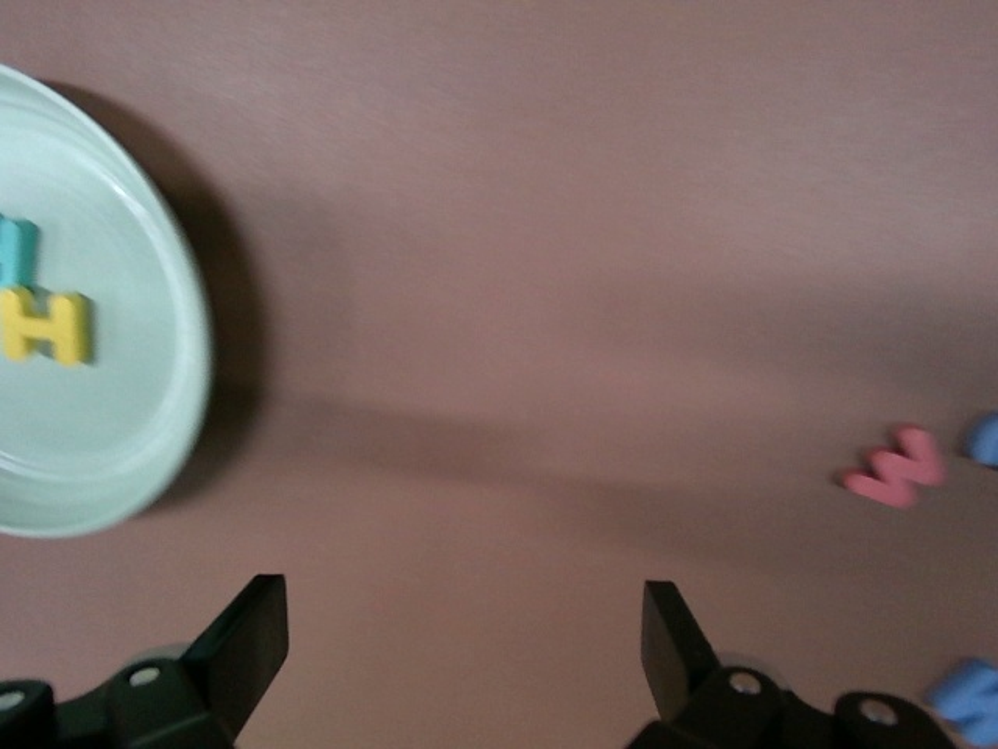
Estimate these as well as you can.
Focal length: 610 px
**Question:** What's the z-distance of the yellow foam letter from the camera?
A) 25.5 centimeters
B) 13.2 centimeters
C) 49.2 centimeters
**Answer:** A

**Question:** Robot: what's my move to the mint green plate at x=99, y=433 in my own frame, on all axes?
A) 17.7 centimeters right, 2.8 centimeters up and 11.6 centimeters forward
B) 17.7 centimeters right, 2.8 centimeters down and 11.6 centimeters forward
C) 17.7 centimeters left, 2.8 centimeters up and 11.6 centimeters forward
D) 17.7 centimeters left, 2.8 centimeters down and 11.6 centimeters forward
**Answer:** C

**Question:** left/right distance from the fingertips to the yellow foam letter
A) 17.7 centimeters left
B) 17.7 centimeters right
**Answer:** A

